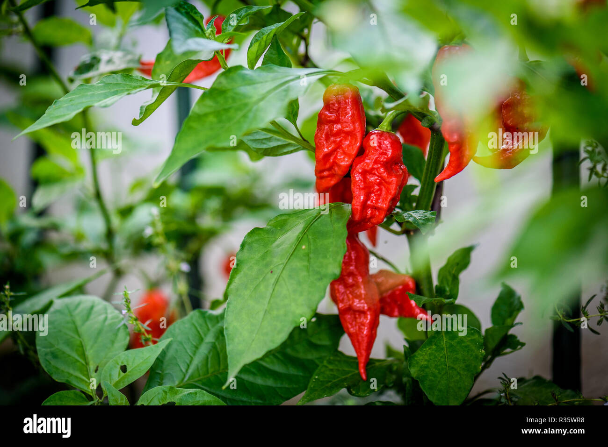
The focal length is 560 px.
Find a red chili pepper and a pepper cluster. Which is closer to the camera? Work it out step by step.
Red chili pepper: pixel (358, 301), depth: about 25.2 cm
Pepper cluster: pixel (365, 216), depth: about 22.7 cm
Comparison: 22.7 < 25.2
Closer to the camera: pepper cluster
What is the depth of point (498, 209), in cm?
12.4
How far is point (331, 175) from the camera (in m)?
0.235
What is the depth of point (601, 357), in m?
0.314
